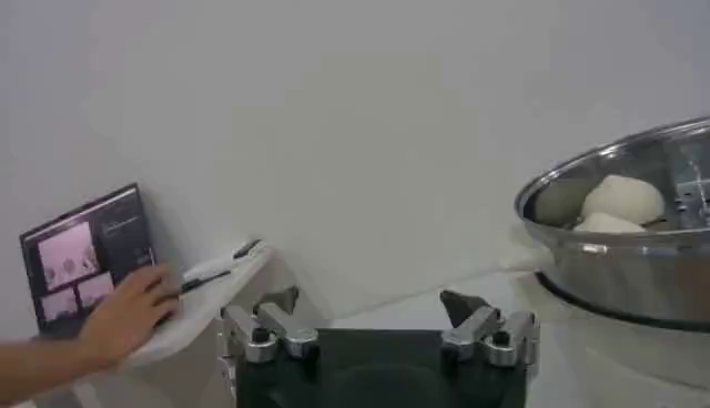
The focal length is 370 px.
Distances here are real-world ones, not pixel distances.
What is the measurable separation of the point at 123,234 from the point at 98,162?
178mm

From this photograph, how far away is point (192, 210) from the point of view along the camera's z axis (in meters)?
0.814

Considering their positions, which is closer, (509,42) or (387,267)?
(509,42)

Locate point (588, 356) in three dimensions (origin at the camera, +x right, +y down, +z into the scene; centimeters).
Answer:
(22.5, 14.5, 34.6)

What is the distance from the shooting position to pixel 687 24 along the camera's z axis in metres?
0.561

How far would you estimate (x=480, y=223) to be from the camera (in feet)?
2.366

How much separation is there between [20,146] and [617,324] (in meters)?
1.142

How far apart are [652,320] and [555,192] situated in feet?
0.719

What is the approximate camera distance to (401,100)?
684mm

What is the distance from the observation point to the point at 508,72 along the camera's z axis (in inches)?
25.18

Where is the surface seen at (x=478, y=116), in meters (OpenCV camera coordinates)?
(0.231, -0.160, 0.669)

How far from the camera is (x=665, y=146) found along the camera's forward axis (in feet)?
1.389

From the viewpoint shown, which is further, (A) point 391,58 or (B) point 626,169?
(A) point 391,58

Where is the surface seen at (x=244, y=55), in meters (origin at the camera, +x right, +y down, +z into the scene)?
(-0.210, -0.289, 0.709)

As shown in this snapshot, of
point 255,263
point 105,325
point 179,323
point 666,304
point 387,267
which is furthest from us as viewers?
point 387,267

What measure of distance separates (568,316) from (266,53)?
649 mm

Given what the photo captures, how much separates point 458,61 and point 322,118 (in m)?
0.271

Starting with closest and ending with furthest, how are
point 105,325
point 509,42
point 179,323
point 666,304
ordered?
point 666,304
point 105,325
point 179,323
point 509,42

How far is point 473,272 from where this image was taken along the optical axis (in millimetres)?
750

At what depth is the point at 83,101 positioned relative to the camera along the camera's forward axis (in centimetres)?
78.6

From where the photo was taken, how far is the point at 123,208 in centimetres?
80.1

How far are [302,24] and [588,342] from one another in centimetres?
65.2

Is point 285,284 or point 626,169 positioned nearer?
point 626,169
